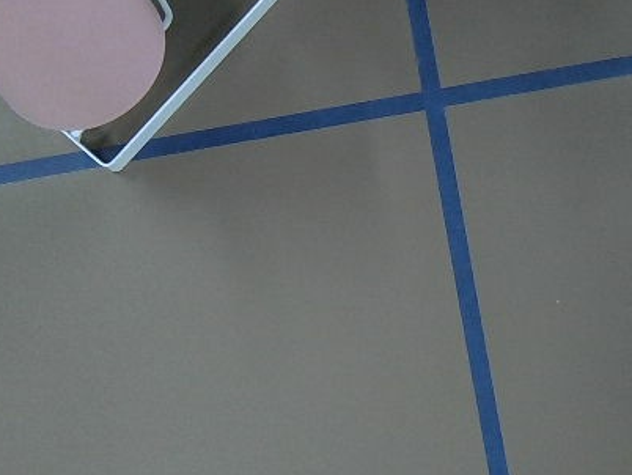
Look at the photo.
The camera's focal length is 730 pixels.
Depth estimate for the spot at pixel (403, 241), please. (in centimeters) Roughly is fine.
38
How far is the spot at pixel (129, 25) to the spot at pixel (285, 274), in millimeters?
142
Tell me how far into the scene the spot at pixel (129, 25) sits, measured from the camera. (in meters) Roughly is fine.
0.30
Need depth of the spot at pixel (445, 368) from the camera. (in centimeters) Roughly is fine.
37
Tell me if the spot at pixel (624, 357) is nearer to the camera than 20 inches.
yes
